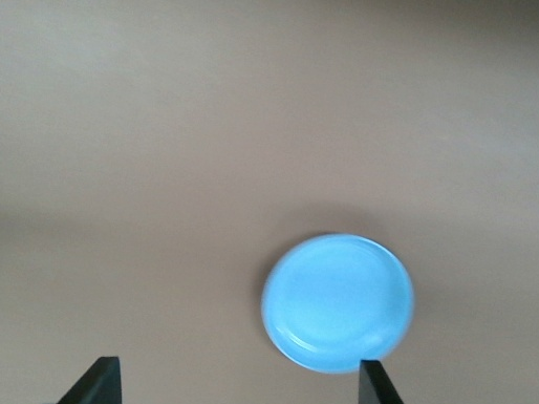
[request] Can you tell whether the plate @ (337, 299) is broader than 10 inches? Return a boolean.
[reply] false
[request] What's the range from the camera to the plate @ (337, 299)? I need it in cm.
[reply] 55.8
